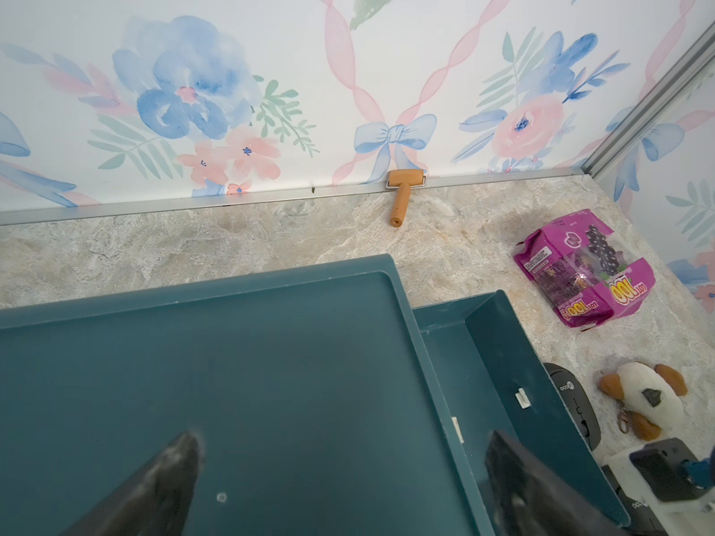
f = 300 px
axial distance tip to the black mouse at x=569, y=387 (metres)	0.201
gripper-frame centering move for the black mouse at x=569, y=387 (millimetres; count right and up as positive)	271, -191
